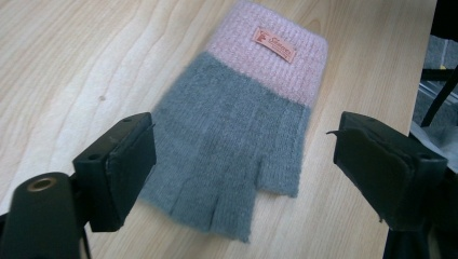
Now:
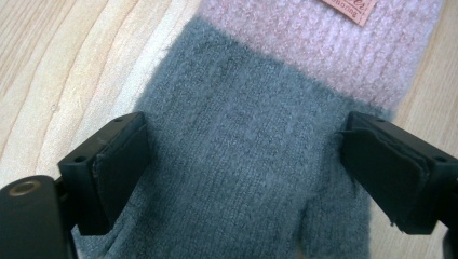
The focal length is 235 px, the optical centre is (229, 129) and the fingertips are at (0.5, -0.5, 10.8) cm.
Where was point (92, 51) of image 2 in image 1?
[129, 64]
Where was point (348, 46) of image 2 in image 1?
[283, 72]
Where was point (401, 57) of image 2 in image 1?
[309, 79]
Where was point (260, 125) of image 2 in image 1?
[238, 110]
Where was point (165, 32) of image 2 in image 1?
[179, 57]
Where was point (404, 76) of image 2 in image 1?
[312, 88]
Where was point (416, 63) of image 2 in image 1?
[317, 83]
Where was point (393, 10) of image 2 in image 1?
[304, 56]
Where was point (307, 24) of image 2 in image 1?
[263, 59]
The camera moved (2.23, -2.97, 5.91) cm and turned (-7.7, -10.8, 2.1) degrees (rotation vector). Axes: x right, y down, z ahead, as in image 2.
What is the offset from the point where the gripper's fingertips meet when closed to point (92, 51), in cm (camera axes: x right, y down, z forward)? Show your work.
Match in image 1: (129, 64)
Lens distortion: small
Without the rotation = (129, 64) rotated by (7.7, 10.8, -2.1) degrees = (172, 37)
Disparity in x = 172 − 92 = 80 px
Pixels from centre = 172 − 229 = -57 px
Depth = (focal length × move right − pixels from centre × move ahead) ÷ disparity = (235 × 2.23 − (-57) × 5.91) ÷ 80 = (524.05 − (-336.87)) ÷ 80 = 860.92 ÷ 80 = 10.8 cm
Right of the camera = (x − centre x) × depth ÷ focal length = (92 − 229) × 10.8 ÷ 235 = -6.3 cm
Down from the camera = (y − centre y) × depth ÷ focal length = (51 − 129) × 10.8 ÷ 235 = -3.6 cm
From the fingertips = (right, down, depth) − fingertips = (-6.3, -3.6, 10.8) − (0.5, -0.5, 10.8) = (-6.8, -3.1, 0.0) cm
Between the fingers? no
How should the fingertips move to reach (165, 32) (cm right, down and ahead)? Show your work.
Match in image 1: (179, 57)
Lens distortion: small
Without the rotation = (179, 57) rotated by (7.7, 10.8, -2.1) degrees = (219, 24)
Disparity in x = 219 − 165 = 54 px
Pixels from centre = 219 − 229 = -10 px
Depth = (focal length × move right − pixels from centre × move ahead) ÷ disparity = (235 × 2.23 − (-10) × 5.91) ÷ 54 = (524.05 − (-59.1)) ÷ 54 = 583.15 ÷ 54 = 10.8 cm
Right of the camera = (x − centre x) × depth ÷ focal length = (165 − 229) × 10.8 ÷ 235 = -2.9 cm
Down from the camera = (y − centre y) × depth ÷ focal length = (32 − 129) × 10.8 ÷ 235 = -4.5 cm
From the fingertips = (right, down, depth) − fingertips = (-2.9, -4.5, 10.8) − (0.5, -0.5, 10.8) = (-3.4, -4.0, 0.0) cm
Between the fingers? no
